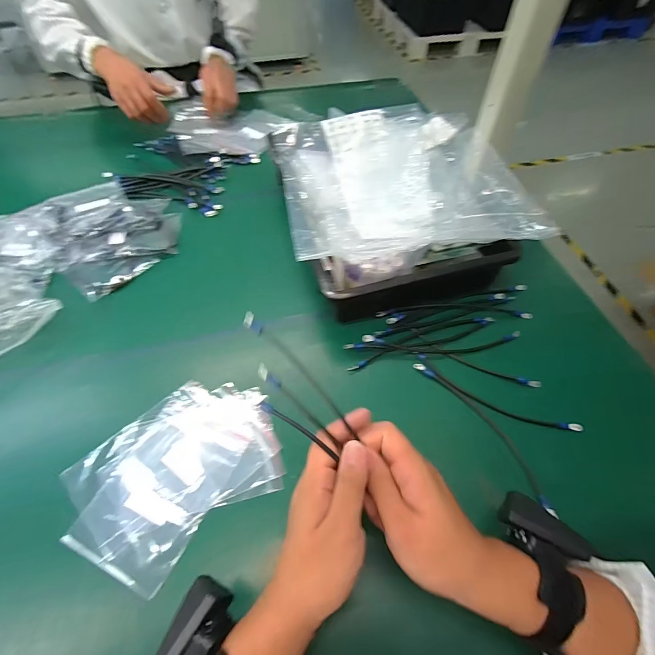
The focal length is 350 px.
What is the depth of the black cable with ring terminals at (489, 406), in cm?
44.4
